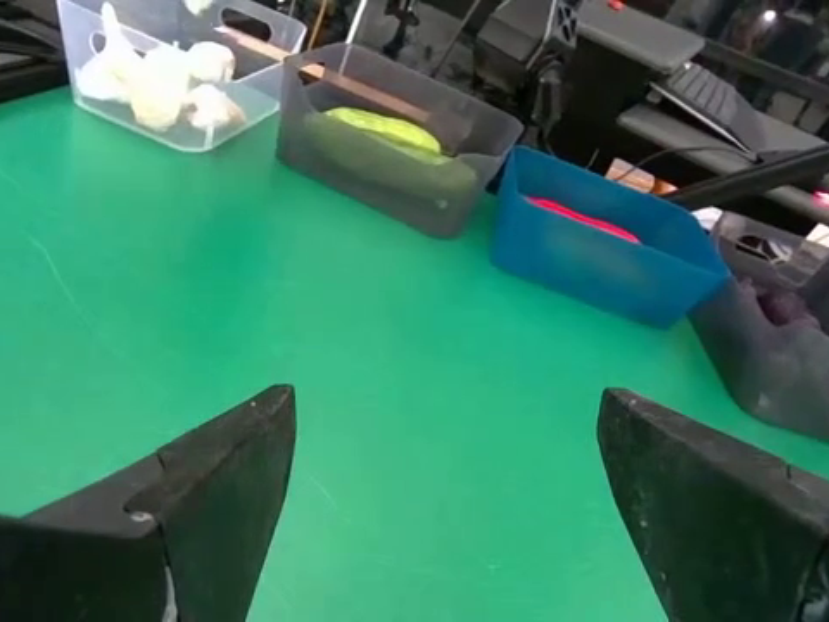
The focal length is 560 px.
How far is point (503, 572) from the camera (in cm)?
25.6
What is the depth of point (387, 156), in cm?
45.6
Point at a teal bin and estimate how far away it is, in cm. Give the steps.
Position in the image: (648, 279)
Endpoints: (500, 203), (718, 287)
Size in pixels = √((718 − 500)² + (287 − 203)²) = 234 px
True size ≈ 18.2 cm
Distance = focal length × true size ÷ size in pixels = 560 × 18.2 ÷ 234 = 43.6 cm
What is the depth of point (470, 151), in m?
0.553
